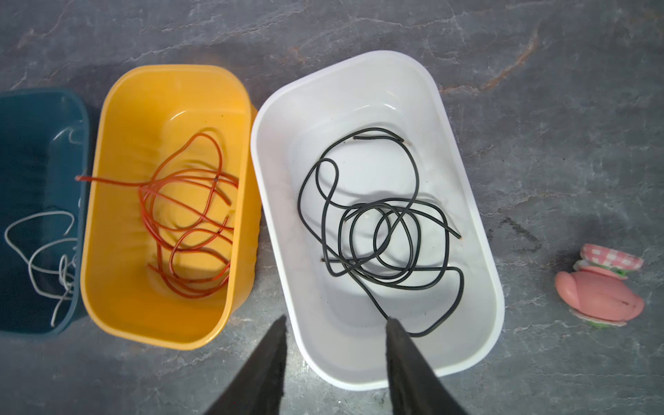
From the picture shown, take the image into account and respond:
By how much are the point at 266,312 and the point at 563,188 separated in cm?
32.8

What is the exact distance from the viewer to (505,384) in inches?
8.81

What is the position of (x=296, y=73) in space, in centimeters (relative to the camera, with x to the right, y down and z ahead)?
(-4.6, -13.9, 27.4)

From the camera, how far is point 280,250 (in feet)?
0.65

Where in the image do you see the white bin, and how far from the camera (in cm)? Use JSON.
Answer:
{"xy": [363, 59], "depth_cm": 19.4}

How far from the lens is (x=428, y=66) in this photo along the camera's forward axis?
25.0cm

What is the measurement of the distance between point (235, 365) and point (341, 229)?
0.19 metres

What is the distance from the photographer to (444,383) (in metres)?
0.23

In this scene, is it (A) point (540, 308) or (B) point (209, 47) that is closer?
(A) point (540, 308)

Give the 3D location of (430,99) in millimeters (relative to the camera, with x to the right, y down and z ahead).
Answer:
(76, -76, 189)

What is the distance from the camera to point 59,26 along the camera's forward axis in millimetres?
338

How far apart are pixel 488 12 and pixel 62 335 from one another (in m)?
0.63

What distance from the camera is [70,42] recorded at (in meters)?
0.33

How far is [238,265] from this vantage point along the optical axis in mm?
208

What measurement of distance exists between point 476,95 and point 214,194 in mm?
307

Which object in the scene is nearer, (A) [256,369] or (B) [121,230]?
(A) [256,369]

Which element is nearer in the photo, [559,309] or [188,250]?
[559,309]

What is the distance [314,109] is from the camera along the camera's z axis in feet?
0.78

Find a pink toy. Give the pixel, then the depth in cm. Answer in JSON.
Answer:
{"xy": [598, 291], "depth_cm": 18.9}
